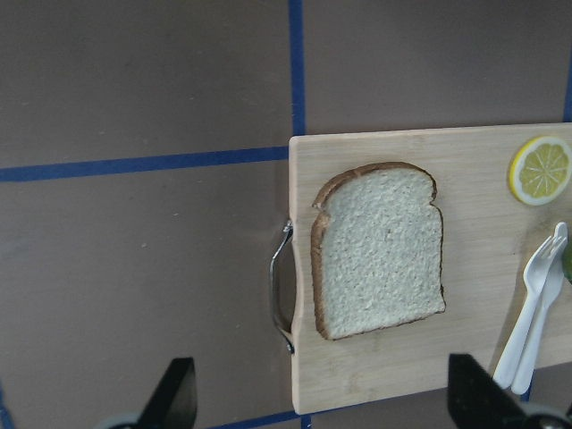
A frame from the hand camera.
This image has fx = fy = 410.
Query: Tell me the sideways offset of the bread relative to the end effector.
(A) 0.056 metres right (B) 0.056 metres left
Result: A
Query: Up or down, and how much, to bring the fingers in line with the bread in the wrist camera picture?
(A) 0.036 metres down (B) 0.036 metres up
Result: B
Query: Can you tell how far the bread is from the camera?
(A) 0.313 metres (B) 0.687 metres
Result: A
